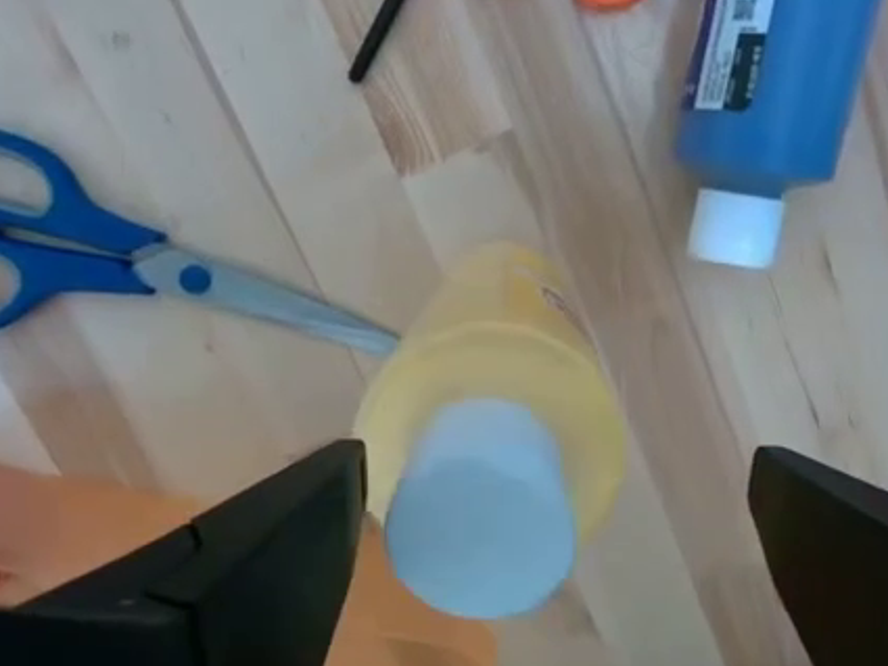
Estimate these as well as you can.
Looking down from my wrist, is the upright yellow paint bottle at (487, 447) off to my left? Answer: yes
